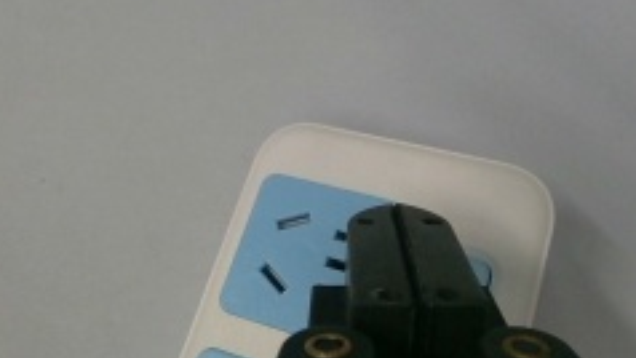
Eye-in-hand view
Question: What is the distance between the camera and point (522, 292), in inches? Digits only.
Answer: 4.5

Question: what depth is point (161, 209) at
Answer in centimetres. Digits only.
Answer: 17.6

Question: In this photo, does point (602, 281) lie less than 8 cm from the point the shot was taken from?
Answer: nope

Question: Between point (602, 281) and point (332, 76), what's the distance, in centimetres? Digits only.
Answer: 9.4

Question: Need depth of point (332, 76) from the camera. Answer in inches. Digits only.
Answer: 7.0

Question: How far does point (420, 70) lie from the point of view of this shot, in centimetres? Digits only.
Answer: 17.1

